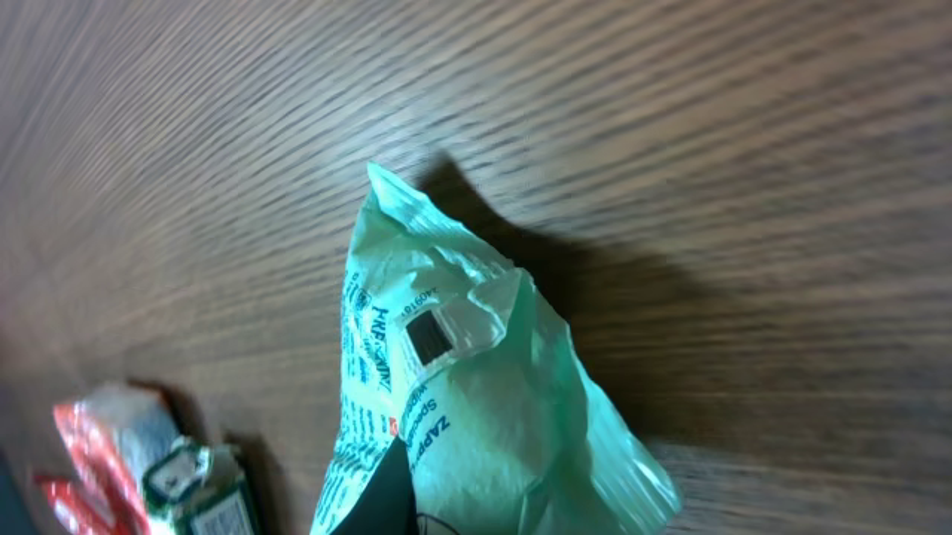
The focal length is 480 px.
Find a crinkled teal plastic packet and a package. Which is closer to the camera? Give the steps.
Crinkled teal plastic packet: pixel (464, 378), depth ≈ 6.8 cm
Package: pixel (197, 492), depth ≈ 16.3 cm
Depths: 6.8 < 16.3
Answer: crinkled teal plastic packet
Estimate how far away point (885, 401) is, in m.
0.07
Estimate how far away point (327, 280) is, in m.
0.13
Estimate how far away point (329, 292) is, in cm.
13.4
